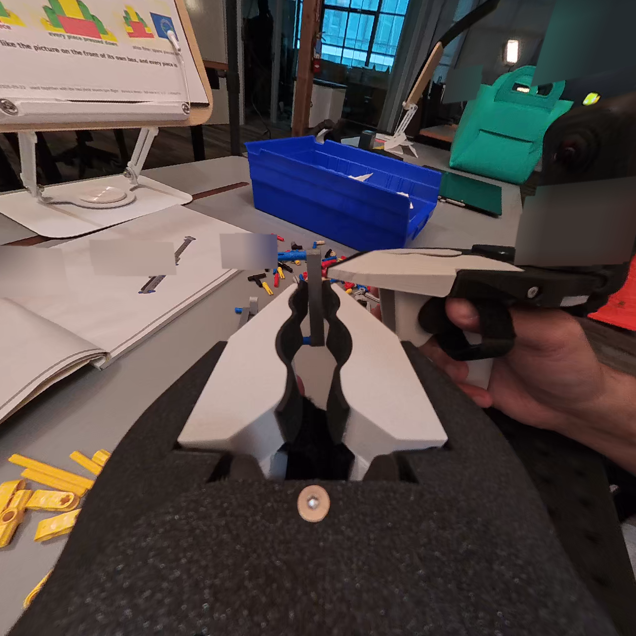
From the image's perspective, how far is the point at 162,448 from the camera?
0.063 meters

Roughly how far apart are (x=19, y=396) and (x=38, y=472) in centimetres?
4.9

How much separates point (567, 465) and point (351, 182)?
369 millimetres

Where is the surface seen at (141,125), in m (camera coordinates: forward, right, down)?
(0.344, -0.228, -0.249)

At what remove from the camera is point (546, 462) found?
0.192 meters

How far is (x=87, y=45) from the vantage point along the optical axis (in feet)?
0.952

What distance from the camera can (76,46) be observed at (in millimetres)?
284

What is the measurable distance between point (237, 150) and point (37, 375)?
74.6cm

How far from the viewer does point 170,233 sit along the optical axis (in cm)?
37.7

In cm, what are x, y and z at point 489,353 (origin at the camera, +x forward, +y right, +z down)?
(14.4, 9.2, 1.9)

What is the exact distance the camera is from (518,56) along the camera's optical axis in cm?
426.9

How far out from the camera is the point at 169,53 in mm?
360

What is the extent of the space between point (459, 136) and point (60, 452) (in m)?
1.409

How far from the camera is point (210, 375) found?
82 mm

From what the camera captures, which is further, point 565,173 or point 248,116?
point 248,116

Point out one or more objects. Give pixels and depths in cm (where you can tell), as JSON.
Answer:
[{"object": "blue bin", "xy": [344, 192], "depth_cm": 38.4}, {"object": "open instruction booklet", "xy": [102, 292], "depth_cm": 27.2}, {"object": "dark grey beam", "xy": [315, 275], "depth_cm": 14.5}, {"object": "document stand", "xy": [96, 196], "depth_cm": 41.0}, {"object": "blue pin", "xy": [306, 340]}]

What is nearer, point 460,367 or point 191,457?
point 191,457

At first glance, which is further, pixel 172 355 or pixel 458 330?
pixel 172 355
